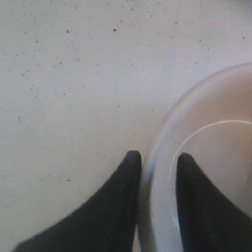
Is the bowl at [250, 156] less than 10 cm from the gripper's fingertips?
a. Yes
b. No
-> a. Yes
